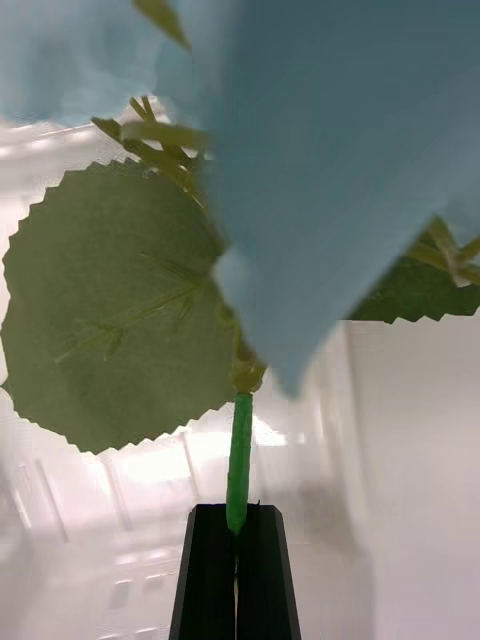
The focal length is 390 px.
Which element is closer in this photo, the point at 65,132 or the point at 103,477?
the point at 65,132

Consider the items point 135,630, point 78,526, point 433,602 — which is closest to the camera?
point 135,630

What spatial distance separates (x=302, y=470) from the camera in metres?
0.291

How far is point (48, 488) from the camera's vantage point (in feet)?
0.942

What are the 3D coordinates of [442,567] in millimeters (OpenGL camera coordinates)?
(174, -211, -330)

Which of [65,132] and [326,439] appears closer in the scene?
[65,132]

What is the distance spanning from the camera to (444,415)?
0.297m

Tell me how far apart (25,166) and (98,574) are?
0.980 feet

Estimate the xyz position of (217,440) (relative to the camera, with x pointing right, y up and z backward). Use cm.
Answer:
(-1.5, -8.7, -28.3)

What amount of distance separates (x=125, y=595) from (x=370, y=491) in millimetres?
200

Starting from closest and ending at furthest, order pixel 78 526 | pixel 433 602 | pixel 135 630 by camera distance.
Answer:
pixel 135 630
pixel 78 526
pixel 433 602

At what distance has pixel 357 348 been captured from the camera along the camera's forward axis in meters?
0.282

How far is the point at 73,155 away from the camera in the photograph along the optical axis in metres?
0.235

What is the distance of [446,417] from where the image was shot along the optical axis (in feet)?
0.975

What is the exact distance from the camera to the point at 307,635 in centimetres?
23.8

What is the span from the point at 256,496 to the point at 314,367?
109 mm

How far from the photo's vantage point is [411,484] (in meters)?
0.310

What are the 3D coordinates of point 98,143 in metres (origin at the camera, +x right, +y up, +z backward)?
(-0.083, 0.106, -0.233)

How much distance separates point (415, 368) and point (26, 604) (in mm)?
331

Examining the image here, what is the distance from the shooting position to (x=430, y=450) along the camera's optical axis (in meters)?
0.303

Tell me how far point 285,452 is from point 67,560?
7.47 inches

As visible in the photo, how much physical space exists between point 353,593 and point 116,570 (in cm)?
17.7

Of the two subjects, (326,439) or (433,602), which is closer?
(326,439)
